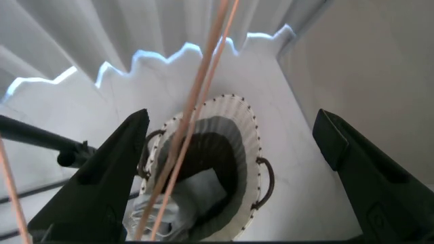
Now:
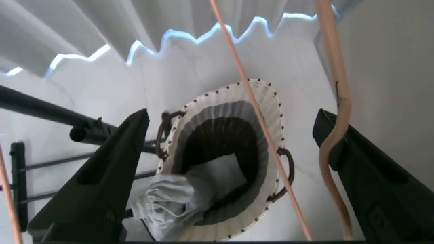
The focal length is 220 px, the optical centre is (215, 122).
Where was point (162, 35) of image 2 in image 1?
[132, 56]
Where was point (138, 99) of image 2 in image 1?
[110, 121]
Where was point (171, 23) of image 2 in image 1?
[141, 43]
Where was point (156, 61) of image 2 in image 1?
[127, 81]
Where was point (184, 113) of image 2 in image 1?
[164, 131]
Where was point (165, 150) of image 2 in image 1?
[147, 170]
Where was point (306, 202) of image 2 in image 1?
[284, 208]
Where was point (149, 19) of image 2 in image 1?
[119, 41]
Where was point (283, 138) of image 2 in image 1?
[260, 148]
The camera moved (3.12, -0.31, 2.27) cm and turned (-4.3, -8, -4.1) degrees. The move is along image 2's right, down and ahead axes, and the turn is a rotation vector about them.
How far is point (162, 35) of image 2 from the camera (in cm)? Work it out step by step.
Same point in image 1: (132, 56)
Lens distortion: small
Corrected for the turn = (132, 56) rotated by (4.3, 8, 4.1) degrees = (169, 36)
Disparity in x = 169 − 162 = 7 px, too small to triangulate
Estimated depth ≈ 108.8 cm
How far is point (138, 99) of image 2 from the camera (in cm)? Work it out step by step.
Same point in image 1: (110, 121)
Lens distortion: small
Corrected for the turn = (110, 121) rotated by (4.3, 8, 4.1) degrees = (146, 99)
Disparity in x = 146 − 138 = 8 px, too small to triangulate
Estimated depth ≈ 110.3 cm
